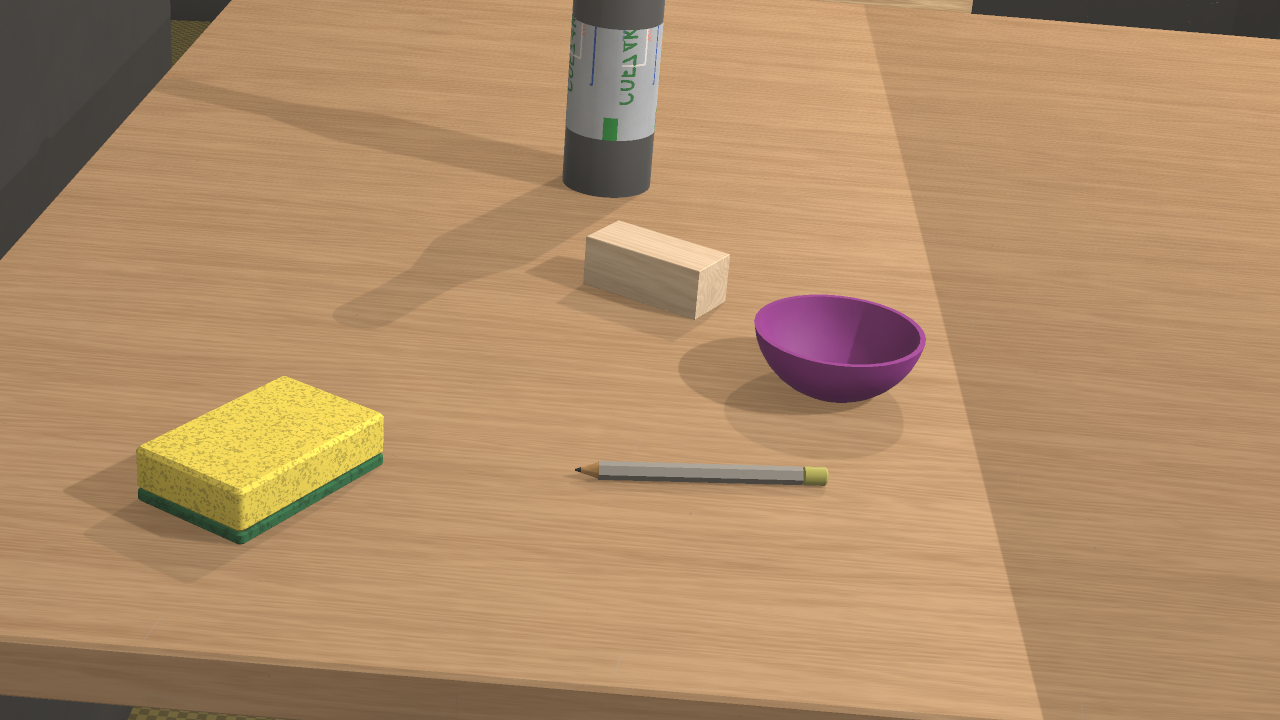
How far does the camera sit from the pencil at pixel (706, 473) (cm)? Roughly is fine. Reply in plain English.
Depth: 94 cm.
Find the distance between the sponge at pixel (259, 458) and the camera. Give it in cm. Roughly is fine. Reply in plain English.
It's 87 cm away.
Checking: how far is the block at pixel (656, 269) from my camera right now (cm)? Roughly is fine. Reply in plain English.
It's about 112 cm away.
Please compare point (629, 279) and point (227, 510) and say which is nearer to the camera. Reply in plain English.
Going with point (227, 510).
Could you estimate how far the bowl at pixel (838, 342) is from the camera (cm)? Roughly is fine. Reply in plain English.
Roughly 108 cm.
